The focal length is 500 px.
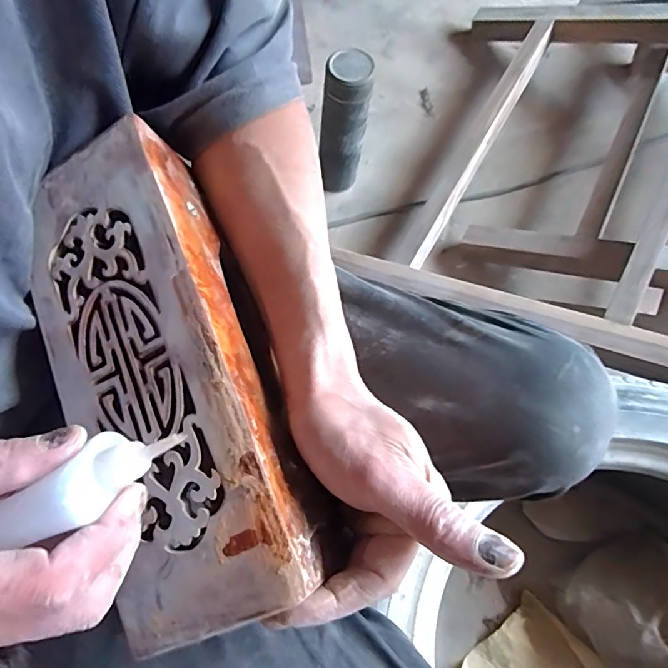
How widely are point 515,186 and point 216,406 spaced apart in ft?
2.750

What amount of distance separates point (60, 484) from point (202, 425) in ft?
0.211

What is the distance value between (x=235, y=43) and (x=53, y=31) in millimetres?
103

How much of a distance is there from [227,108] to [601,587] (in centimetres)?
67.3

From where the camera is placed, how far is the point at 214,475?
21.7 centimetres

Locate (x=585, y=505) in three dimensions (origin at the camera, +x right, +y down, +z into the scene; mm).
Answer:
(349, 246, 721)

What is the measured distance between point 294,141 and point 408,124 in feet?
2.372

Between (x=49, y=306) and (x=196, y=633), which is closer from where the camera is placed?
(x=196, y=633)

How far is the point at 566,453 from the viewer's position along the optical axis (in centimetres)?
28.5

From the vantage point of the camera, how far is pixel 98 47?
0.250m

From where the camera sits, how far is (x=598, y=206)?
83.1cm

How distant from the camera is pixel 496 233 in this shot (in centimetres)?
81.5

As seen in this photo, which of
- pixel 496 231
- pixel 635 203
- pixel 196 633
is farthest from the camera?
pixel 635 203

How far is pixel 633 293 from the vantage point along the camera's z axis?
65.4 cm

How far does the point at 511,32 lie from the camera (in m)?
1.027

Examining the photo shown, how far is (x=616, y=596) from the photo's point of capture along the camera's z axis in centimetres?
61.1

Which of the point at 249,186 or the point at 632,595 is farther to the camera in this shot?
the point at 632,595

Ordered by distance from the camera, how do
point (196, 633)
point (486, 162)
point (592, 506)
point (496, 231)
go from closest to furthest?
1. point (196, 633)
2. point (592, 506)
3. point (496, 231)
4. point (486, 162)

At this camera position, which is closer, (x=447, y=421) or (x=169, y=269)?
(x=169, y=269)

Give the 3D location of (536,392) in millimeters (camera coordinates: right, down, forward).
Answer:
(109, 34, 284)

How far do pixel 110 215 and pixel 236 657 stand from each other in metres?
0.255

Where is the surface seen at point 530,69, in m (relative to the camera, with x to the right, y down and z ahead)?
(0.329, -0.450, 0.951)

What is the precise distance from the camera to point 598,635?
0.606 meters
